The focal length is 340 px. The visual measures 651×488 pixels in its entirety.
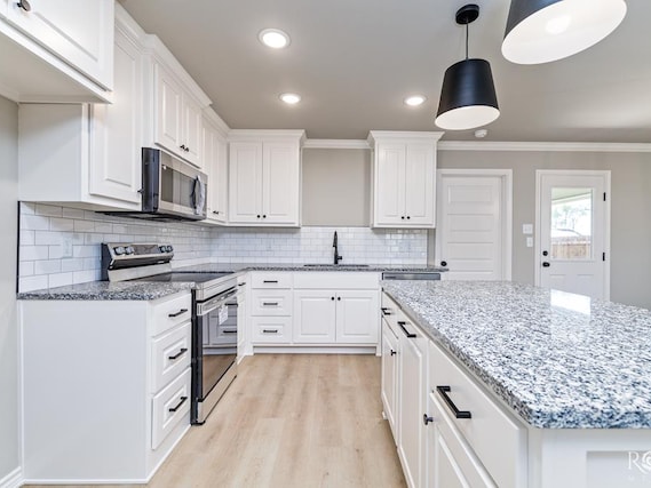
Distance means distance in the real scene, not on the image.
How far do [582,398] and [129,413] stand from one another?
5.99ft

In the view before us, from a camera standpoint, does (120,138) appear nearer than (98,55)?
No

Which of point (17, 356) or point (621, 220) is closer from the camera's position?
point (17, 356)

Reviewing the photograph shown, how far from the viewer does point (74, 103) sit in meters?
1.62

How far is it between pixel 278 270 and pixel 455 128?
2.18 metres

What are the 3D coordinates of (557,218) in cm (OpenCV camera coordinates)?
(284, -31, 401)

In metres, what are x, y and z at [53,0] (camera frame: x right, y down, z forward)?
(-0.98, -0.88, 1.25)

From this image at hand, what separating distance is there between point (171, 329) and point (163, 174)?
3.16ft

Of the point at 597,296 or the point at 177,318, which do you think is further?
the point at 597,296

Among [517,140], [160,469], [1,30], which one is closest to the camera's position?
[1,30]

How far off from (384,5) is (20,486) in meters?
2.94

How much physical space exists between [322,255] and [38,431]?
2.85 metres

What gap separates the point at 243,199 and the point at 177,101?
1400 mm

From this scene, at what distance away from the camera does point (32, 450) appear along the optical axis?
5.35 ft

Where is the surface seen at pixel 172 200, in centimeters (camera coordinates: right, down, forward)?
(-101, -29, 225)

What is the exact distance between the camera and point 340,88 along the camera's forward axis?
265 cm

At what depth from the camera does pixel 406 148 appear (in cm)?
363

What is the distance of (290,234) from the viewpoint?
13.2ft

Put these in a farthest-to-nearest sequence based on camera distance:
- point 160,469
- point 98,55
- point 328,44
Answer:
point 328,44 → point 160,469 → point 98,55

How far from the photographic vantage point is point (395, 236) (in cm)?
400

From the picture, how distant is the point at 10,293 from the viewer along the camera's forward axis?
1.61 meters

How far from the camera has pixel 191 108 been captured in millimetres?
2655

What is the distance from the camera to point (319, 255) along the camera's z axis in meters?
4.05
